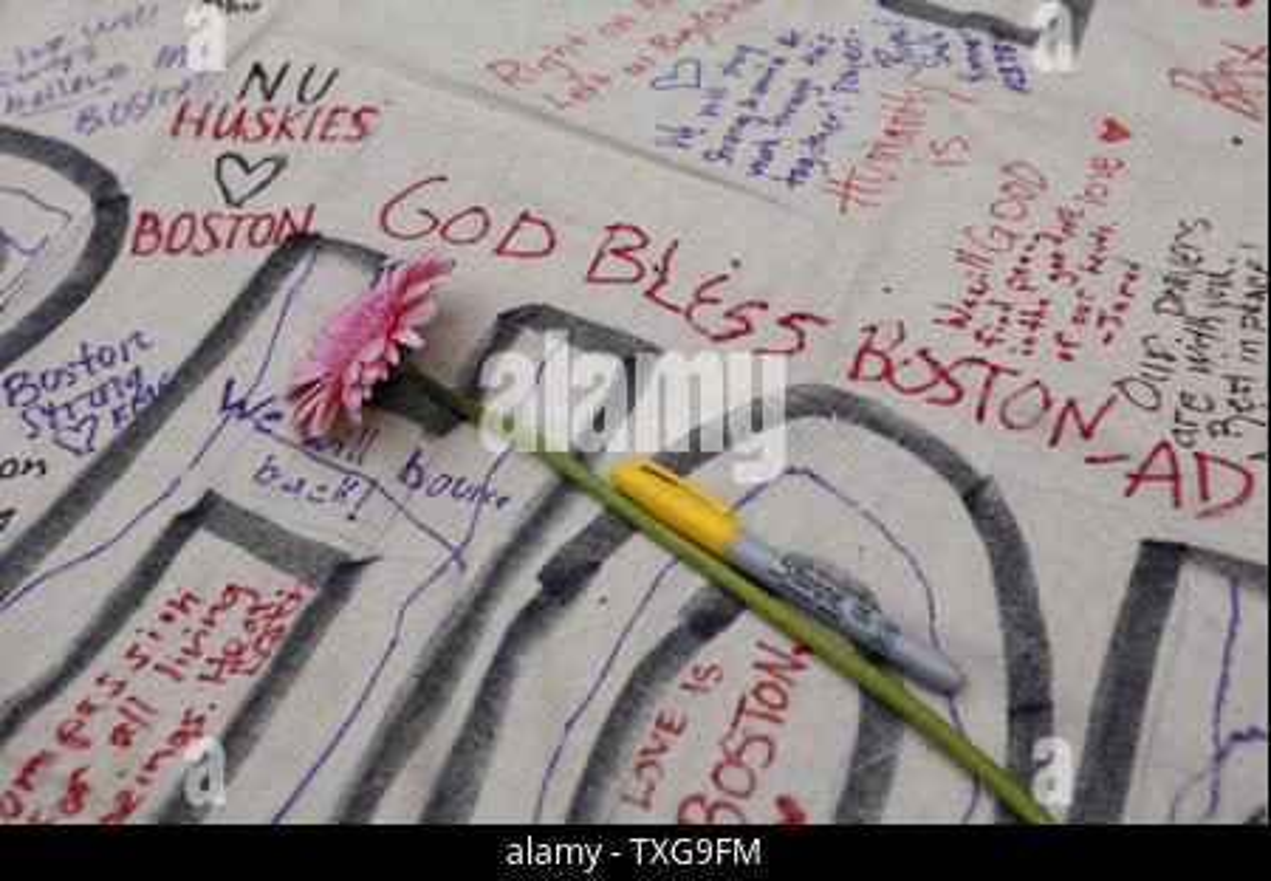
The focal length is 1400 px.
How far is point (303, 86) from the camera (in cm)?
61.3
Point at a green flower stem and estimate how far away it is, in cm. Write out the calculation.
Pixel: (755, 600)
Opposite edges: (410, 362), (1054, 820)
Size in the image = √((1054 − 410)² + (820 − 362)²) = 790 px
Physical size ≈ 23.8 cm
Depth = focal length × physical size / size in the image = 1400 × 23.8 / 790 = 42.2 cm
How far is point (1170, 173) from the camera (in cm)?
52.0
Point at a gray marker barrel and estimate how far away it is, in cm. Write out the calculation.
Pixel: (843, 611)
Opposite edges: (730, 543), (961, 684)
Size in the image = √((961 − 730)² + (684 − 543)²) = 271 px
Physical size ≈ 8.4 cm
Depth = focal length × physical size / size in the image = 1400 × 8.4 / 271 = 43.4 cm
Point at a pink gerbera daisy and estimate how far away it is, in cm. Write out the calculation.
Pixel: (365, 343)
Opposite edges: (297, 424), (442, 252)
Size in the image = √((442 − 297)² + (424 − 252)²) = 225 px
Physical size ≈ 7.9 cm
Depth = focal length × physical size / size in the image = 1400 × 7.9 / 225 = 49.2 cm
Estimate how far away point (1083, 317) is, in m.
0.49
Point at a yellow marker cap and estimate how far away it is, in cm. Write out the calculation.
Pixel: (676, 504)
Opposite edges: (617, 467), (730, 537)
Size in the image = √((730 − 617)² + (537 − 467)²) = 133 px
Physical size ≈ 4.4 cm
Depth = focal length × physical size / size in the image = 1400 × 4.4 / 133 = 46.3 cm
